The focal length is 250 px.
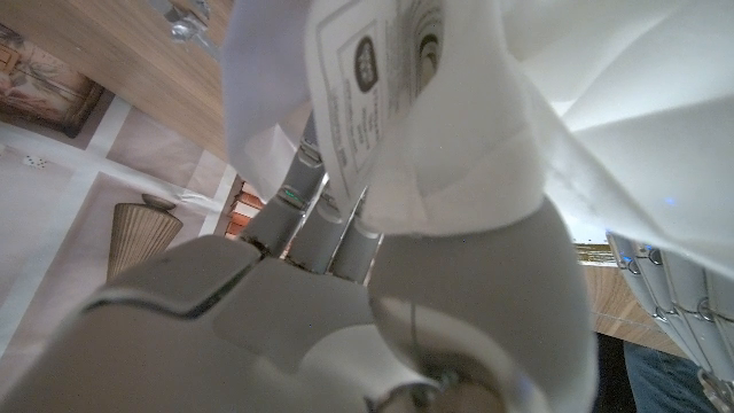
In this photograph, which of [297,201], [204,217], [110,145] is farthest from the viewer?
[204,217]

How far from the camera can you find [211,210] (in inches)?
16.32

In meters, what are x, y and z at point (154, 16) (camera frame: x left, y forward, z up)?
(0.145, 0.169, 0.122)

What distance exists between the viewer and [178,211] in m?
0.383

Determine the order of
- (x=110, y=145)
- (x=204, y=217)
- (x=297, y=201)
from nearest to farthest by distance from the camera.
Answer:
(x=297, y=201) → (x=110, y=145) → (x=204, y=217)

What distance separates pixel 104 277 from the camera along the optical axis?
333 millimetres

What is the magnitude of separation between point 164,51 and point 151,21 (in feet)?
0.100

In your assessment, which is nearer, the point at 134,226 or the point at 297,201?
the point at 297,201

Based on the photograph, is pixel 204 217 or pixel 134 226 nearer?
pixel 134 226

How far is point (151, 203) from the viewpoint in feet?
1.181

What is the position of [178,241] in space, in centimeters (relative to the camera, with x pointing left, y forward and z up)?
(29.3, 38.6, -3.6)

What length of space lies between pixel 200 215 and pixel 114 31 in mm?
252

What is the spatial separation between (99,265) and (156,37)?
30.1 cm

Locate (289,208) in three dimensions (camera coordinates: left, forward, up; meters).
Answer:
(0.032, 0.099, 0.003)

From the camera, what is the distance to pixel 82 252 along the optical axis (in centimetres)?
31.8

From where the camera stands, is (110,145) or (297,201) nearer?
(297,201)

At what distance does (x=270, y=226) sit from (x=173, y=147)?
38.8 cm

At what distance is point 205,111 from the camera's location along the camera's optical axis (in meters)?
0.276

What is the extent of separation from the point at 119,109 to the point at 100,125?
2.9 centimetres

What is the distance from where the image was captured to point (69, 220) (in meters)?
0.308

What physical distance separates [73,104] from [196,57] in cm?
24.6

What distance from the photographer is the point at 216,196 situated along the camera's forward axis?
417 millimetres

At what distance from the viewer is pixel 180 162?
379mm
